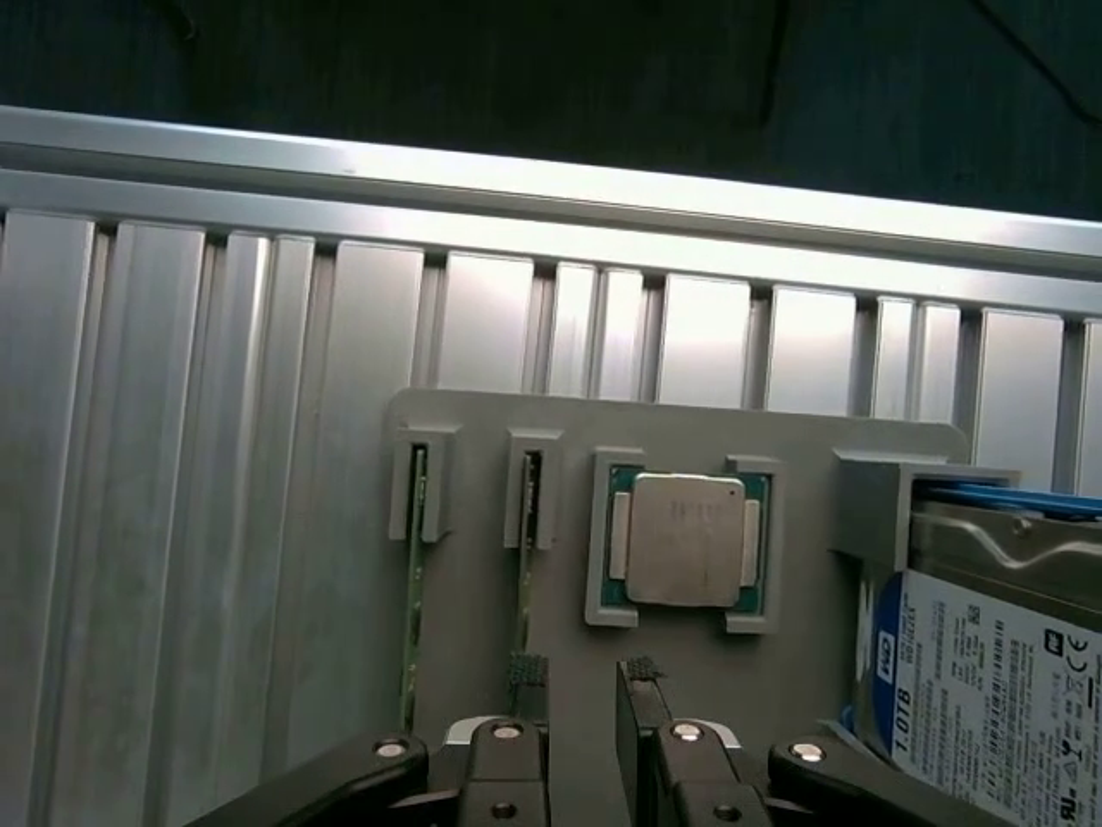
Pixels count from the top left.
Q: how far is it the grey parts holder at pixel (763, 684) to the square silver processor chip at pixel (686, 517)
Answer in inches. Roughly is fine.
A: 3 inches.
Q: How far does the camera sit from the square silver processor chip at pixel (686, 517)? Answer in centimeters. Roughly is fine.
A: 22 centimeters.
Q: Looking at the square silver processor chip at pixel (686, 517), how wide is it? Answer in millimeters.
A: 38 millimeters.
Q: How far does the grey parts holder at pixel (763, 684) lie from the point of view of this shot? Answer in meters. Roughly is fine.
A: 0.24 meters.
